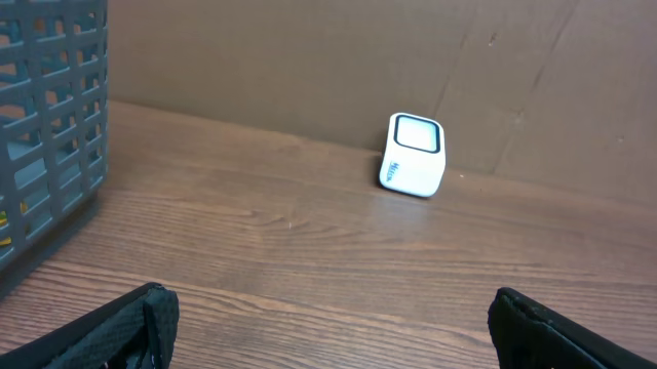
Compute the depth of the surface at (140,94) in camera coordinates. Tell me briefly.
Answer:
From the lens, the surface at (140,94) is about 61.8 cm away.
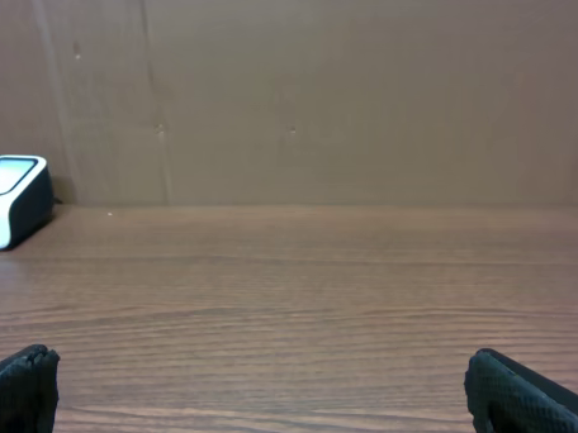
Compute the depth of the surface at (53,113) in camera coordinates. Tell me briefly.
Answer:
From the lens, the surface at (53,113) is about 57.9 cm away.
